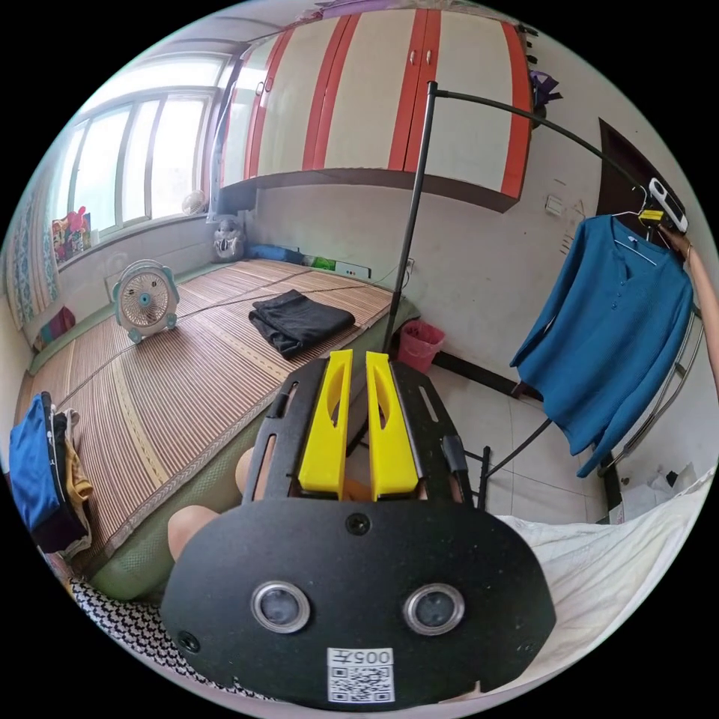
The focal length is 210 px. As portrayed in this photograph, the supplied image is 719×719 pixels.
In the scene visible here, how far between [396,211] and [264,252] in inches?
46.17

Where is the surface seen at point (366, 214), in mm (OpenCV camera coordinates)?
(38, -1078, 1309)

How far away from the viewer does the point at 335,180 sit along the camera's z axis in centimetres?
110.1

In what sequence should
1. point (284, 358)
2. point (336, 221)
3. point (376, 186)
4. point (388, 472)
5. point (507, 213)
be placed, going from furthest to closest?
1. point (336, 221)
2. point (376, 186)
3. point (507, 213)
4. point (284, 358)
5. point (388, 472)

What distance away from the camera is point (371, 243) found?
4.643 ft

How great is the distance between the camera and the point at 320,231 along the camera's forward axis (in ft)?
4.944

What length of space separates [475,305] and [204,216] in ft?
7.890

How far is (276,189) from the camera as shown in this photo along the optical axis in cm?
142.1

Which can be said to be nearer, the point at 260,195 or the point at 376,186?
the point at 376,186

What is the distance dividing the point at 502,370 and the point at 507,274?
29.41 inches

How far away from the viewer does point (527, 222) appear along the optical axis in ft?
2.881

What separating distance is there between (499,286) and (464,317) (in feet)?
1.092

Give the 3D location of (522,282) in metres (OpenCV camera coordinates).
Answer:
(1.068, -0.534, 1.094)

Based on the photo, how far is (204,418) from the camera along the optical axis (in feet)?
1.478

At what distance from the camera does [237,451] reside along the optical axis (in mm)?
432

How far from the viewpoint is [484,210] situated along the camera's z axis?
0.973 metres

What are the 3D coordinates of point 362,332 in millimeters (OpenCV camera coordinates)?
(3, -131, 875)

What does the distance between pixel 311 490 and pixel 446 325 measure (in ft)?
5.259

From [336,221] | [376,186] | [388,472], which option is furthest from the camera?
[336,221]

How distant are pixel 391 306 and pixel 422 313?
35.55 inches

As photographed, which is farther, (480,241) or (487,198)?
(480,241)

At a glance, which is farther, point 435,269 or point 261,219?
point 261,219

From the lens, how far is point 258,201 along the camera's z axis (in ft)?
5.029
